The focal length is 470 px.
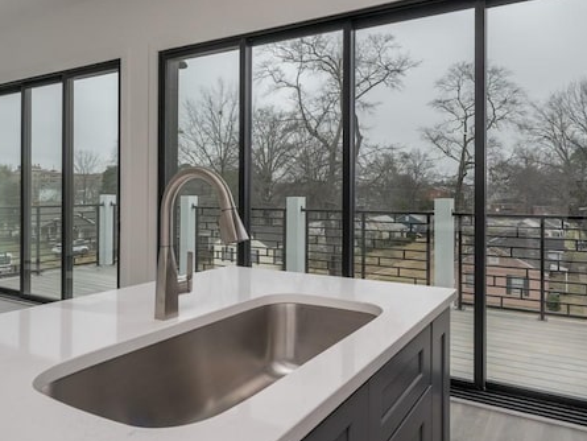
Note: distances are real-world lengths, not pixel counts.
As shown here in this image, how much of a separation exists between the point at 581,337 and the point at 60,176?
4.61 metres

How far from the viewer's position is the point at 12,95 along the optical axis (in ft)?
17.4

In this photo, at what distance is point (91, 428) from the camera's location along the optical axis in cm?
67

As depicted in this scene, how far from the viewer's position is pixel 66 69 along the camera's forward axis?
4.62 meters

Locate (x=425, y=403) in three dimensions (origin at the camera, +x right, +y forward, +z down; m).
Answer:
(0.35, 1.25, 0.49)

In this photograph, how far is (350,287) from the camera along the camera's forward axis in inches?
59.8

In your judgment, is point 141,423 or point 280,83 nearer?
point 141,423

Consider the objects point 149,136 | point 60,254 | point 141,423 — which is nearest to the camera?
point 141,423

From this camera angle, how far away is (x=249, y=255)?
3500 mm

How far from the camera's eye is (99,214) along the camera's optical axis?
4595 millimetres

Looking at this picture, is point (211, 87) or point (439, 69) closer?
point (439, 69)

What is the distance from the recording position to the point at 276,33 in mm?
3293

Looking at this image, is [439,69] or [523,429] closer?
[523,429]

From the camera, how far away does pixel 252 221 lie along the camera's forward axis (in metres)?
3.46

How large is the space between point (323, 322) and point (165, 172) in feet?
9.35

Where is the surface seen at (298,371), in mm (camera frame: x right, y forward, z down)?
(11, 838, 264)

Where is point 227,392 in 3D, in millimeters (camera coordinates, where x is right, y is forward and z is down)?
(-167, 1257, 445)

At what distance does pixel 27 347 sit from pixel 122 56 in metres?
3.68

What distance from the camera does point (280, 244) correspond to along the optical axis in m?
3.35

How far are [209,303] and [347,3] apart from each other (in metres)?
2.27

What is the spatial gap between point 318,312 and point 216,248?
2508mm

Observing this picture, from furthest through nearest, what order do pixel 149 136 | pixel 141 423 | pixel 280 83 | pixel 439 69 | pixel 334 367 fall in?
pixel 149 136 > pixel 280 83 > pixel 439 69 > pixel 141 423 > pixel 334 367

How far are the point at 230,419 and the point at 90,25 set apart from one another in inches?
180
